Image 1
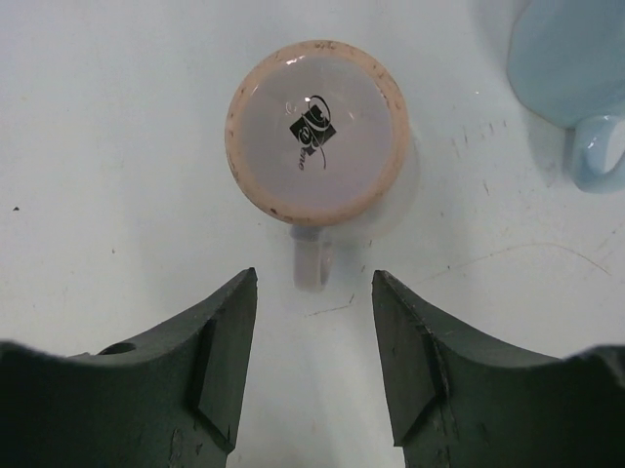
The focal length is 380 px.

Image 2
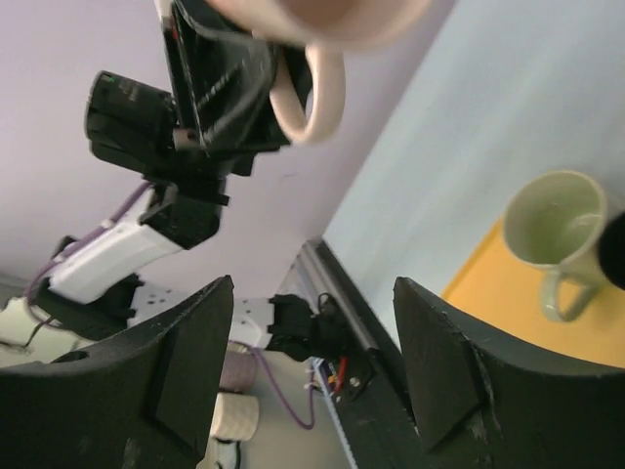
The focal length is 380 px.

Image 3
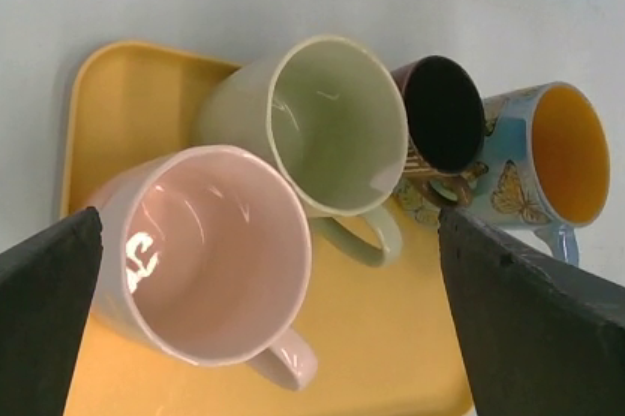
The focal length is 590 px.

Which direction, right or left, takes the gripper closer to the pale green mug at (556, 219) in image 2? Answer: right
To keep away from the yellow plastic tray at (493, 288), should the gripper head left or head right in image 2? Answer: left
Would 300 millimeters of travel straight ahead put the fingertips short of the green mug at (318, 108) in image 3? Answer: Nope
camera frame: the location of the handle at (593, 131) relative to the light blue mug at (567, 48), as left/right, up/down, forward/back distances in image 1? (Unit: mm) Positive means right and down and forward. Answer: [28, 29, 24]
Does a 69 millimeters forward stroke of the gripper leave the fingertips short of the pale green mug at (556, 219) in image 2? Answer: Yep
